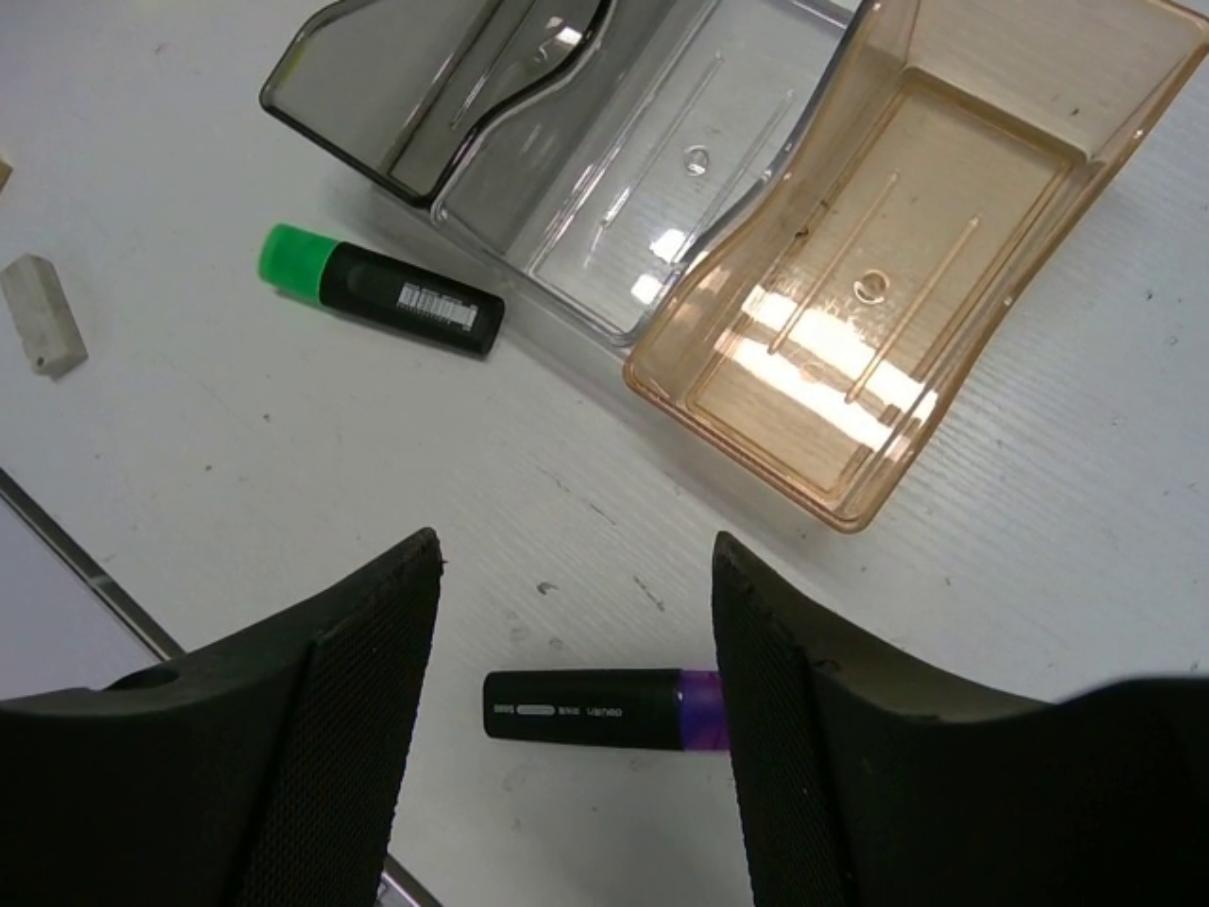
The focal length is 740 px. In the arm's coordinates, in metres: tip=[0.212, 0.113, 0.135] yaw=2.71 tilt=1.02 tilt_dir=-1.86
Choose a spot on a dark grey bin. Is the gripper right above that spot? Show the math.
Dark grey bin: pixel (407, 87)
Spot straight below the gripper: (664, 548)
Gap right in the image ~ -0.105 m
Gap up in the image ~ 0.188 m
Image right, in the arm's axes = (cos(yaw), sin(yaw)) = (cos(2.71), sin(2.71)) = (-0.908, 0.418)
Image up, in the arm's axes = (-sin(yaw), cos(yaw)) = (-0.418, -0.908)
Move = gap right * image right + gap up * image up = -0.105 * (-0.908, 0.418) + 0.188 * (-0.418, -0.908) = (0.017, -0.215) m
Target = tip + move = (0.212, 0.113) + (0.017, -0.215) = (0.229, -0.102) m
Distance to move = sqrt(0.017**2 + (-0.215)**2) = 0.216 m
Lined up (within 0.02 m)? 0.216 >= 0.02, so no
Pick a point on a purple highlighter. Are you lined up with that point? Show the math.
Purple highlighter: pixel (605, 713)
Spot straight below the gripper: (664, 548)
Gap right in the image ~ -0.019 m
Gap up in the image ~ -0.057 m
Image right, in the arm's axes = (cos(yaw), sin(yaw)) = (cos(2.71), sin(2.71)) = (-0.908, 0.418)
Image up, in the arm's axes = (-sin(yaw), cos(yaw)) = (-0.418, -0.908)
Move = gap right * image right + gap up * image up = -0.019 * (-0.908, 0.418) + (-0.057) * (-0.418, -0.908) = (0.041, 0.044) m
Target = tip + move = (0.212, 0.113) + (0.041, 0.044) = (0.253, 0.157) m
Distance to move = sqrt(0.041**2 + 0.044**2) = 0.060 m
Lined up (within 0.02 m)? 0.060 >= 0.02, so no
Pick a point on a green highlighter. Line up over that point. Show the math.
Green highlighter: pixel (378, 288)
Spot straight below the gripper: (664, 548)
Gap right in the image ~ -0.110 m
Gap up in the image ~ 0.101 m
Image right, in the arm's axes = (cos(yaw), sin(yaw)) = (cos(2.71), sin(2.71)) = (-0.908, 0.418)
Image up, in the arm's axes = (-sin(yaw), cos(yaw)) = (-0.418, -0.908)
Move = gap right * image right + gap up * image up = -0.110 * (-0.908, 0.418) + 0.101 * (-0.418, -0.908) = (0.058, -0.138) m
Target = tip + move = (0.212, 0.113) + (0.058, -0.138) = (0.270, -0.025) m
Distance to move = sqrt(0.058**2 + (-0.138)**2) = 0.150 m
Lined up before the move (within 0.02 m)? 0.150 >= 0.02, so no
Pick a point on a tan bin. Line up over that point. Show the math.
Tan bin: pixel (888, 284)
Spot straight below the gripper: (664, 548)
Gap right in the image ~ 0.080 m
Gap up in the image ~ 0.093 m
Image right, in the arm's axes = (cos(yaw), sin(yaw)) = (cos(2.71), sin(2.71)) = (-0.908, 0.418)
Image up, in the arm's axes = (-sin(yaw), cos(yaw)) = (-0.418, -0.908)
Move = gap right * image right + gap up * image up = 0.080 * (-0.908, 0.418) + 0.093 * (-0.418, -0.908) = (-0.112, -0.051) m
Target = tip + move = (0.212, 0.113) + (-0.112, -0.051) = (0.100, 0.062) m
Distance to move = sqrt((-0.112)**2 + (-0.051)**2) = 0.123 m
Lined up before the move (within 0.02 m)? 0.123 >= 0.02, so no
